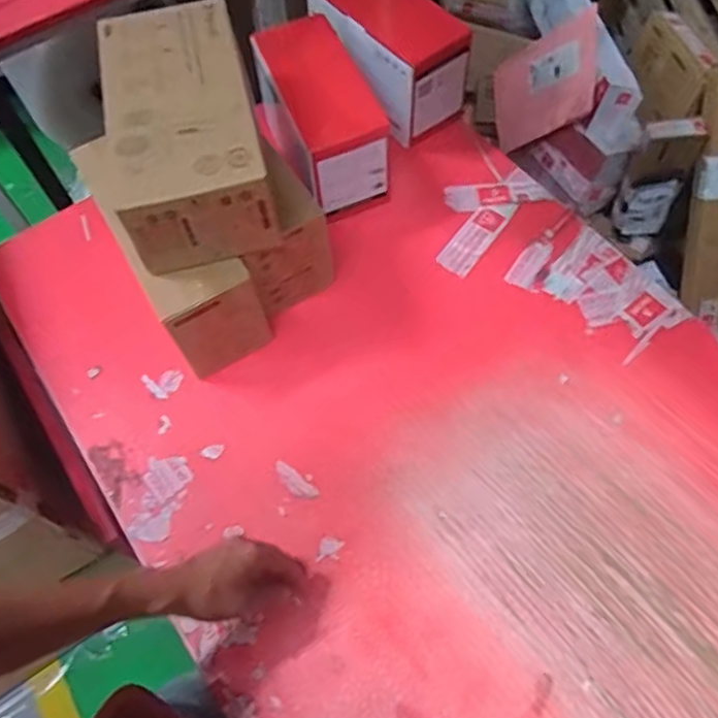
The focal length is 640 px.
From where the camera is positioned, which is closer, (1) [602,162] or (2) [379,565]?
(2) [379,565]

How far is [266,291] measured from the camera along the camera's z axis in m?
0.79

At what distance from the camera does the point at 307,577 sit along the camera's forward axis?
68.6 centimetres

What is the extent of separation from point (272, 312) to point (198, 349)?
11.5 centimetres

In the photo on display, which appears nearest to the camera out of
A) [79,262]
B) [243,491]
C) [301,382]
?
[243,491]

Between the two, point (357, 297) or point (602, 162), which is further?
point (602, 162)

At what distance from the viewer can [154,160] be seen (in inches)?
24.50

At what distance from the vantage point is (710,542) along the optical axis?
68.5 centimetres

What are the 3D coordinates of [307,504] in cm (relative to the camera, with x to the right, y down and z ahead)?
(-5.8, 16.5, 72.8)

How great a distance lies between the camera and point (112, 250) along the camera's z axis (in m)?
0.92

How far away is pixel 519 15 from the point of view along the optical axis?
230.8cm

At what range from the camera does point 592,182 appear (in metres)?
1.84

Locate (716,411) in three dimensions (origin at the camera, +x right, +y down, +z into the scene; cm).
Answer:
(41.7, 6.1, 75.7)

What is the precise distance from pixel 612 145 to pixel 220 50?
1437mm

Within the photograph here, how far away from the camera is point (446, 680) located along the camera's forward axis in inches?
25.38

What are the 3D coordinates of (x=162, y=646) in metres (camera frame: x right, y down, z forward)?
(-0.479, 0.698, 1.563)

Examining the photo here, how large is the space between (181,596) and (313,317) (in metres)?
0.42

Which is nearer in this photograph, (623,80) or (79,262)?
(79,262)

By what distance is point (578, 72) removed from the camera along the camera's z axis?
1804 millimetres

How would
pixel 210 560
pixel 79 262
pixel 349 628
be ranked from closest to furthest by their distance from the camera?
pixel 210 560, pixel 349 628, pixel 79 262

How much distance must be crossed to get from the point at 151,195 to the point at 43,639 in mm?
391

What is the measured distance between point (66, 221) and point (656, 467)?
0.84m

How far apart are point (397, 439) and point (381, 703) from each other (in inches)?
10.70
